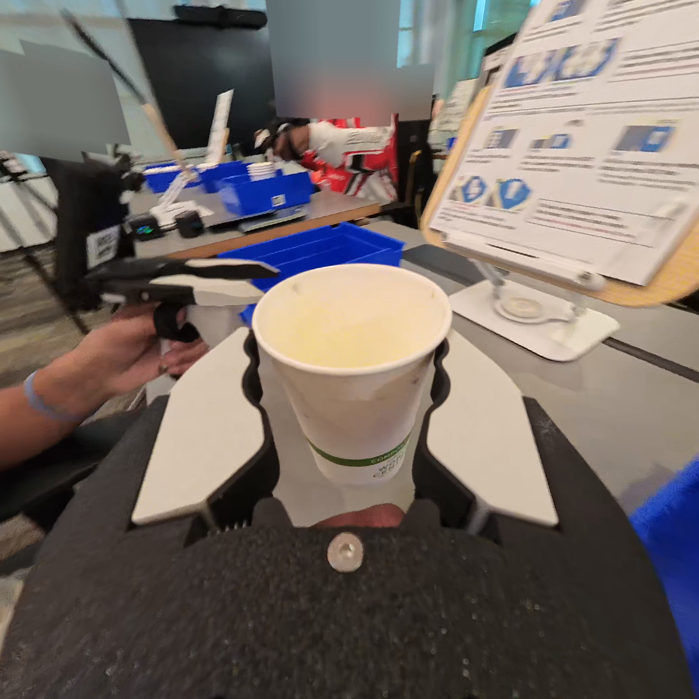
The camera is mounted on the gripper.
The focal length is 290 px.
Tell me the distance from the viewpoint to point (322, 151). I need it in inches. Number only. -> 42.1
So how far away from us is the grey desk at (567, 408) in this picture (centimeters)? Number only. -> 33.7
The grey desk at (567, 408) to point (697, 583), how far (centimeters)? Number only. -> 16.2
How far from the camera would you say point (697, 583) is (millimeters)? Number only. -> 208
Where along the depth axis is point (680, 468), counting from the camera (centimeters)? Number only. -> 27.5
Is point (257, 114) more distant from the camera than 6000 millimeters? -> nope
